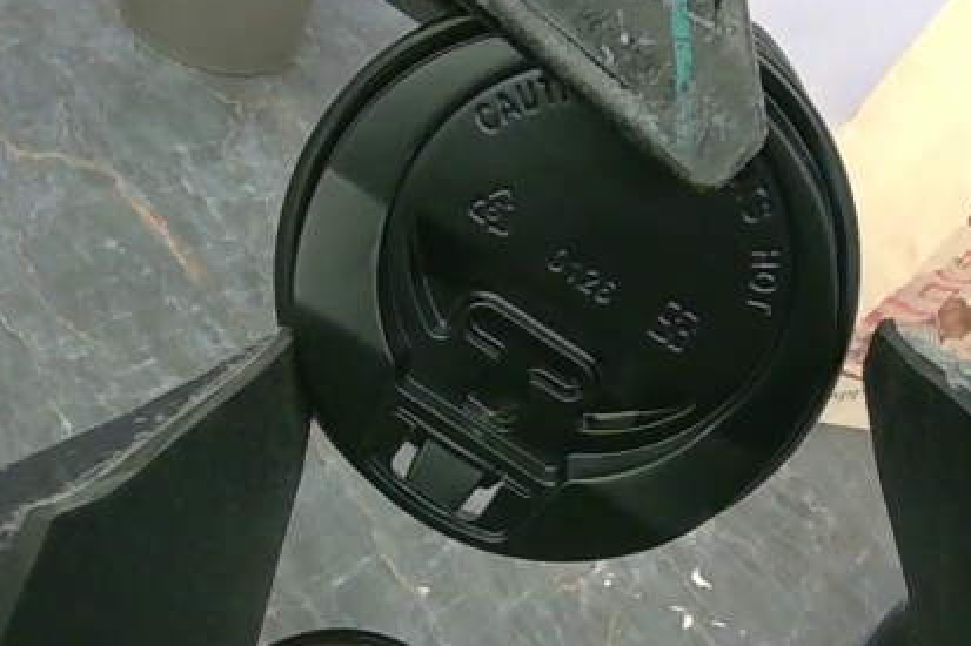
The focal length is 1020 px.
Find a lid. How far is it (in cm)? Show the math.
Location: (570, 318)
Edge pixels: (279, 275), (854, 312)
Apparent size = √((854 - 279)² + (312 - 275)²) = 576 px
True size ≈ 8.2 cm
Depth = focal length × true size / apparent size = 1020 × 8.2 / 576 = 14.5 cm
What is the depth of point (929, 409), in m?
0.121
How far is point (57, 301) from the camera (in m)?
0.432
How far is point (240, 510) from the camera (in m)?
0.119
